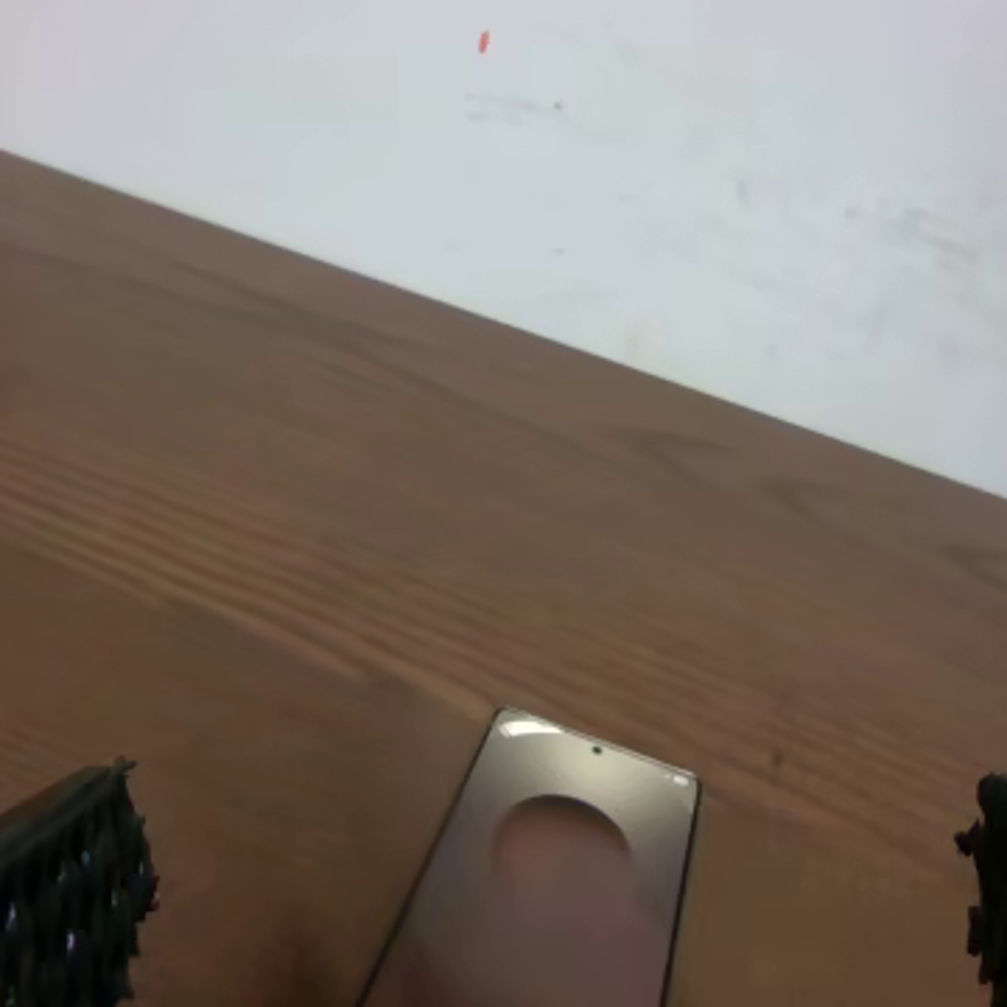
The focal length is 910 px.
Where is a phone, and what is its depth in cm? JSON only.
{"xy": [541, 913], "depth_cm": 26.1}
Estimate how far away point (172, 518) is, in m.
0.355
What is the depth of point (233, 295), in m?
0.530
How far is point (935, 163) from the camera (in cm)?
52.1
